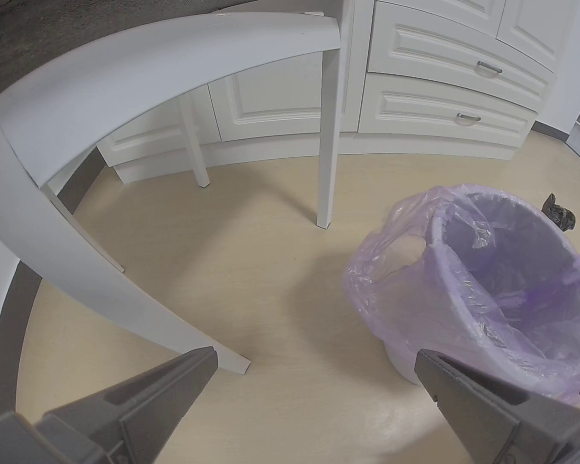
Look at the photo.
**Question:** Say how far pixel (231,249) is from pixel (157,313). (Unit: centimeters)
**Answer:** Just about 34.5 centimeters.

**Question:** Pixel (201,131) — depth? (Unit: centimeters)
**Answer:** Pixel (201,131) sits about 58.0 centimeters away.

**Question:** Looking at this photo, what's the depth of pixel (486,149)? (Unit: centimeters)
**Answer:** Somewhere near 65.9 centimeters.

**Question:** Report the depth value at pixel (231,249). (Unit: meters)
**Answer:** That's 0.470 meters.

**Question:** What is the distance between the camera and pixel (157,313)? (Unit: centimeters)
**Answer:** 12.8 centimeters from the camera.

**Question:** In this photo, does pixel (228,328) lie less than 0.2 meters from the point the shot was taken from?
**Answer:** No

